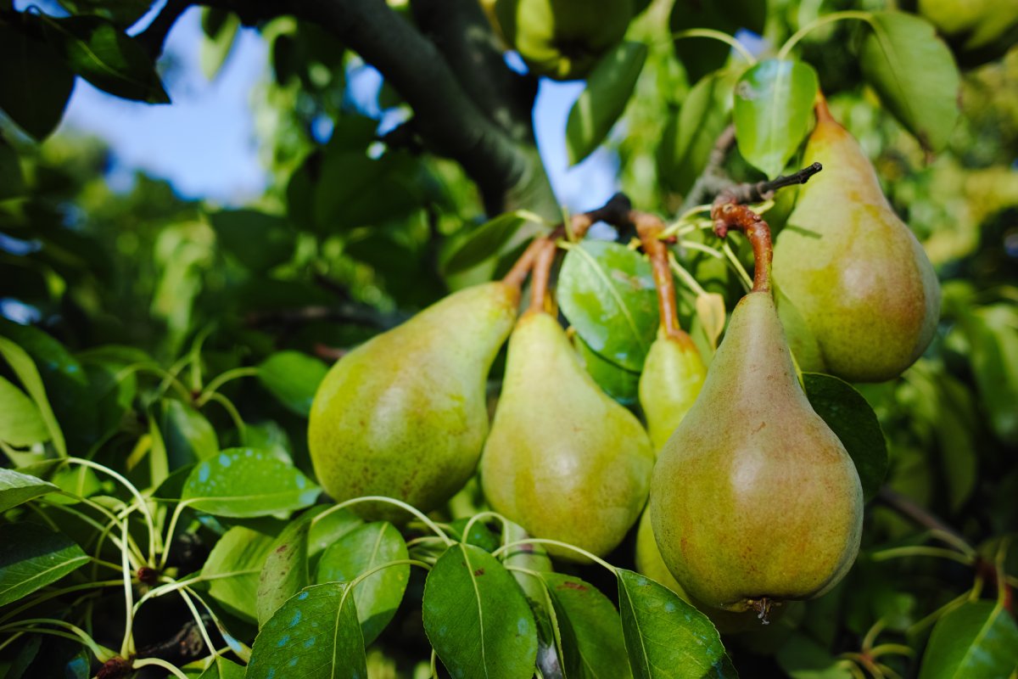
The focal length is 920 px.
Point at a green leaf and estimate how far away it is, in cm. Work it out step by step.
Pixel: (912, 75)
Edge pixels: (880, 12), (947, 143)
Apparent size = sqrt((947 - 880)^2 + (143 - 12)^2) = 147 px
Actual size: about 6.2 cm
Distance = focal length * actual size / apparent size = 920 * 6.2 / 147 = 38.8 cm
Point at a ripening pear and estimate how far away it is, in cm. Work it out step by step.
Pixel: (754, 480)
Edge pixels: (748, 294), (763, 612)
Apparent size = sqrt((763 - 748)^2 + (612 - 294)^2) = 318 px
Actual size: about 9.0 cm
Distance = focal length * actual size / apparent size = 920 * 9.0 / 318 = 26.0 cm
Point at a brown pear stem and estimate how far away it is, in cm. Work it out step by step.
Pixel: (658, 268)
Edge pixels: (645, 212), (676, 337)
Apparent size = sqrt((676 - 645)^2 + (337 - 212)^2) = 129 px
Actual size: about 4.9 cm
Distance = focal length * actual size / apparent size = 920 * 4.9 / 129 = 34.9 cm
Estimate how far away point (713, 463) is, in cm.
26.2
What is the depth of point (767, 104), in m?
0.35
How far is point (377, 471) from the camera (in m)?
0.31
